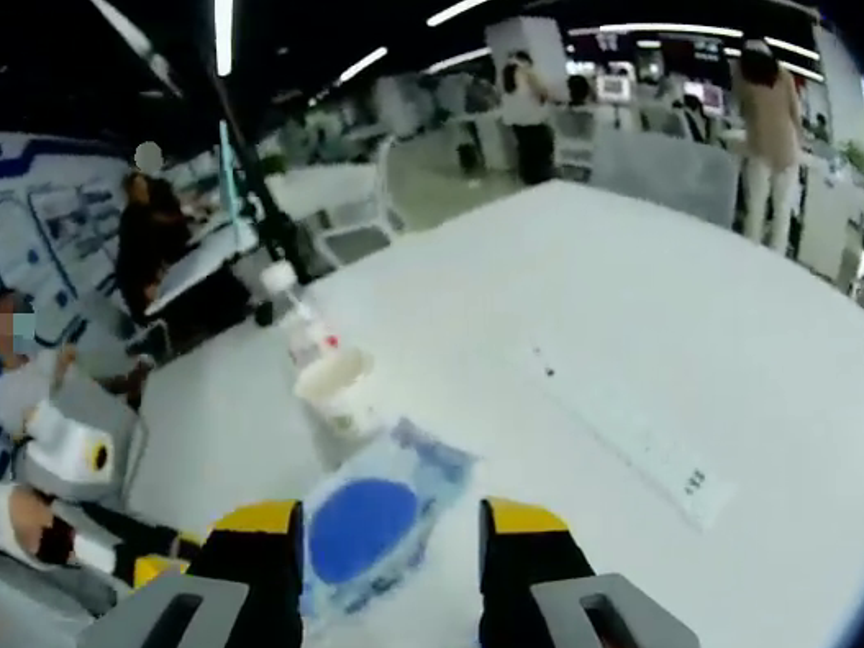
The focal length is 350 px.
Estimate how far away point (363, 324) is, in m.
0.538
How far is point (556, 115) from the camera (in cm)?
200.9
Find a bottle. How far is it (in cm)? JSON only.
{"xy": [307, 337], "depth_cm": 35.5}
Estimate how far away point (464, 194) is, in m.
3.191
